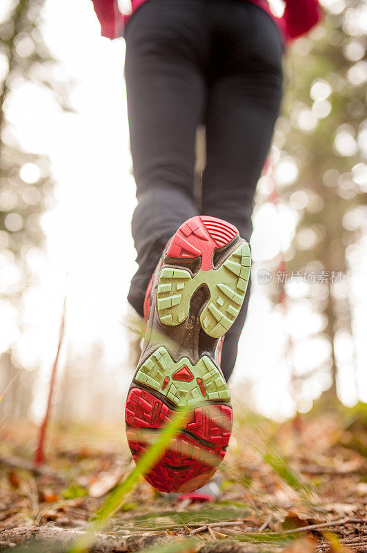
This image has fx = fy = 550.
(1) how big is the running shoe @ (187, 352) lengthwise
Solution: About 9.0 inches
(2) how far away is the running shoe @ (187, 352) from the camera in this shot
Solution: About 17.9 inches
